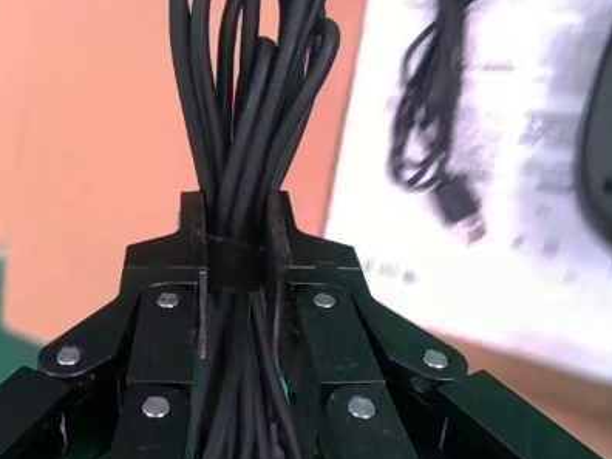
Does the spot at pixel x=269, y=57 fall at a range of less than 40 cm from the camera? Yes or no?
Yes
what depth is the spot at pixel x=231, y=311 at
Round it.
The camera sees the spot at pixel x=231, y=311 at a depth of 15 cm.
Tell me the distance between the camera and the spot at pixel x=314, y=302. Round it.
The depth of the spot at pixel x=314, y=302 is 12 cm.
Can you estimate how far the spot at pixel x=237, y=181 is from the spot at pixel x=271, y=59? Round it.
The vector from the spot at pixel x=271, y=59 to the spot at pixel x=237, y=181 has a length of 3 cm.
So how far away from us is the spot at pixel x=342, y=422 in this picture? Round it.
In camera coordinates, the spot at pixel x=342, y=422 has a depth of 9 cm.
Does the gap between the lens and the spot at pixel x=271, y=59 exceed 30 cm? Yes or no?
No
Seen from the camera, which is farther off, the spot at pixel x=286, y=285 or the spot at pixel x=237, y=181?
Of the spot at pixel x=286, y=285 and the spot at pixel x=237, y=181, the one sitting further away is the spot at pixel x=237, y=181.
